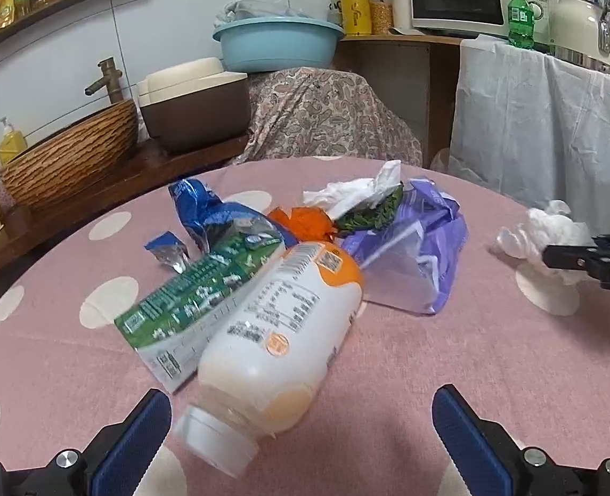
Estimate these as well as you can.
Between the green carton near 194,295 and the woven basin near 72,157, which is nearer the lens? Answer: green carton
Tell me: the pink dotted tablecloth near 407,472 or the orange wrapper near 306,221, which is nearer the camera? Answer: pink dotted tablecloth
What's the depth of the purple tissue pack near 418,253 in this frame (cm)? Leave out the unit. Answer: 19.8
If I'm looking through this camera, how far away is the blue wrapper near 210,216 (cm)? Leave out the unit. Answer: 25.2
